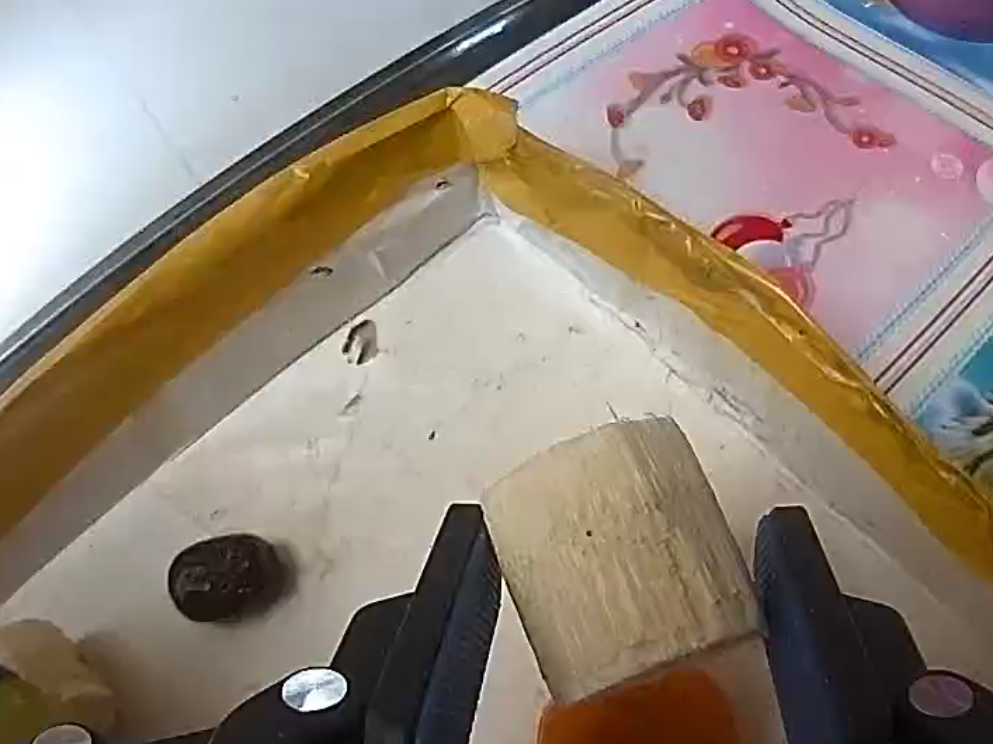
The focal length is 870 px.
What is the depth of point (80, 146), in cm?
153.2
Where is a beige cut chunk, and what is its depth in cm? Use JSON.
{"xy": [611, 536], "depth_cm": 10.1}
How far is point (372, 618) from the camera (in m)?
0.093
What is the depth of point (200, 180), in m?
1.411
